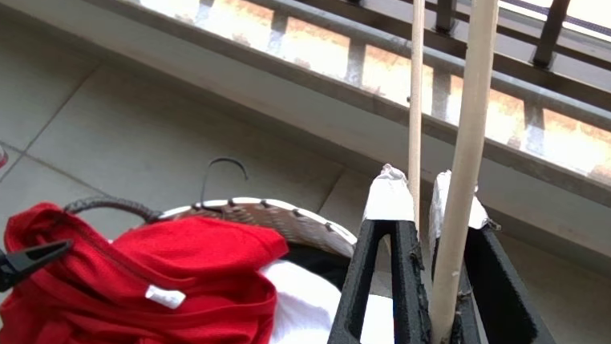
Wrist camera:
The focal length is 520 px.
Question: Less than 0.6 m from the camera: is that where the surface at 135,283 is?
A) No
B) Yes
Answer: B)

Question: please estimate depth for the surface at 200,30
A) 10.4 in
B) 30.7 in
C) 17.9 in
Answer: B)

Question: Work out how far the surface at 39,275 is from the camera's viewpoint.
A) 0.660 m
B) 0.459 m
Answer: B)

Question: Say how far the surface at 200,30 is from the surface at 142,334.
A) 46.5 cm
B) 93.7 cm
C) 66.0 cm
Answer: A)

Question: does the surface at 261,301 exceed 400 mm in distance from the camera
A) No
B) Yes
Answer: B)

